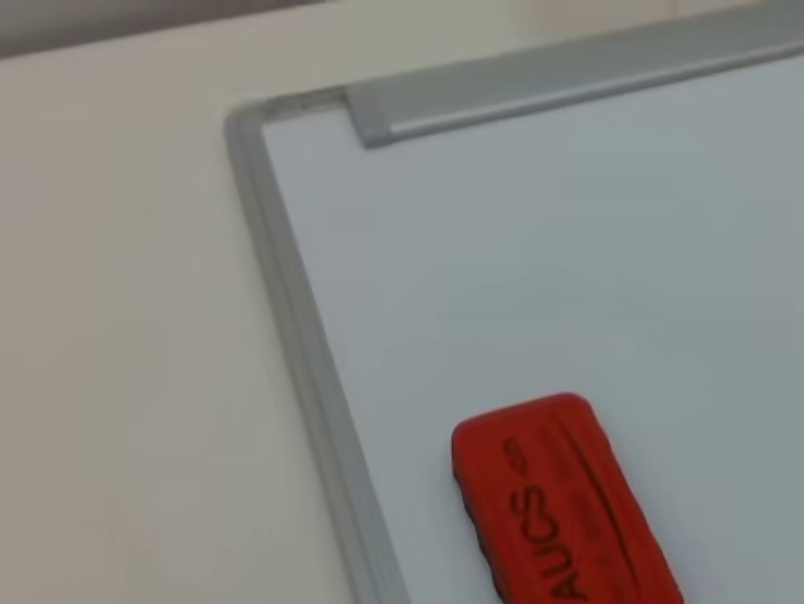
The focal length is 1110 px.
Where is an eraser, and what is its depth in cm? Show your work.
Pixel: (586, 586)
Opposite edges: (491, 564), (639, 509)
Span in the image = √((639 − 491)² + (564 − 509)²) = 158 px
Real span ≈ 5.6 cm
Depth = focal length × real span / span in the image = 1110 × 5.6 / 158 = 39.3 cm
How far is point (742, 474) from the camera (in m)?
0.427
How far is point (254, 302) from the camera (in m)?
0.476
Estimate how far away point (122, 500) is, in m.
0.416
